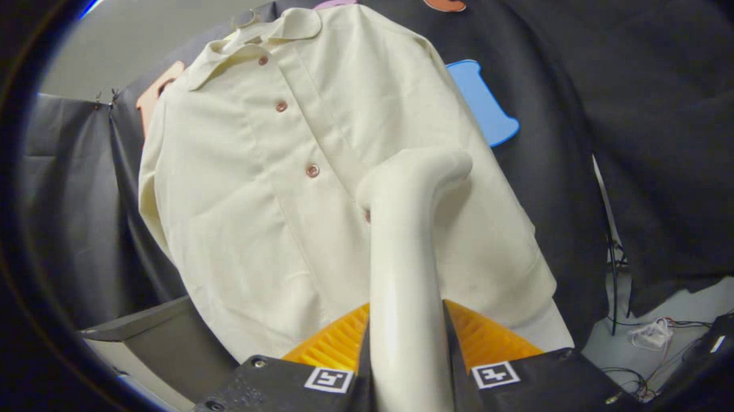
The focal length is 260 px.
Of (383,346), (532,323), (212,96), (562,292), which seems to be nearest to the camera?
(383,346)

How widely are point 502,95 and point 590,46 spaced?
1.302 feet

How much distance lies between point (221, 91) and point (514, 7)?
101.8 cm

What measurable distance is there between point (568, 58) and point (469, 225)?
2.659 ft

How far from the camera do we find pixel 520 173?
0.58m

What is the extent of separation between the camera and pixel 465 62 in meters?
0.59

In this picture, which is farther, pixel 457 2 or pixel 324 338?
pixel 457 2

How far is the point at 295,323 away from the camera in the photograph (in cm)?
23.5

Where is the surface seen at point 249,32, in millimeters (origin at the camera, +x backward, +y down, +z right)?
(-320, -329, -223)

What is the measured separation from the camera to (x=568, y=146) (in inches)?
21.69

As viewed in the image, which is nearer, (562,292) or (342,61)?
(342,61)

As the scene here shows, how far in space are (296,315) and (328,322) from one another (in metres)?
0.03

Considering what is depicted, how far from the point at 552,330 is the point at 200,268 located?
1.320 feet

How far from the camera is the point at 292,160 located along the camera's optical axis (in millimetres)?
269

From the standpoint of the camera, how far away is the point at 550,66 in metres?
0.55

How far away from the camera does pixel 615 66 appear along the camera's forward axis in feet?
1.25

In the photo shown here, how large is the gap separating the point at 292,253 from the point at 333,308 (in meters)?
0.07

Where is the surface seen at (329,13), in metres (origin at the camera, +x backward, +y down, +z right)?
(-0.316, -0.357, -0.082)

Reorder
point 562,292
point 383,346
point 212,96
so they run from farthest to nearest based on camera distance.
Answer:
point 562,292, point 212,96, point 383,346

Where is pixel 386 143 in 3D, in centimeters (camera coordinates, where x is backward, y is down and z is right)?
(-26.7, -7.5, 1.9)

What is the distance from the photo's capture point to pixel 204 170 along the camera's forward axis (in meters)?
0.27

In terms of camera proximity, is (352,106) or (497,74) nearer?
(352,106)

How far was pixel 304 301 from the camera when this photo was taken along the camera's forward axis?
0.24 m
